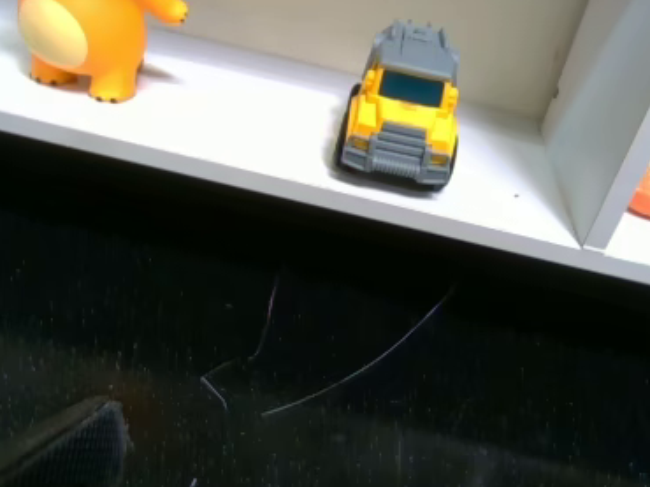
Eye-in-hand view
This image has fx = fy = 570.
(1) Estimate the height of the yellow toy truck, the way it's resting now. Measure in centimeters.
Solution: 7.0 cm
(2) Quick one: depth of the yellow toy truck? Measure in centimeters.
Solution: 28.4 cm
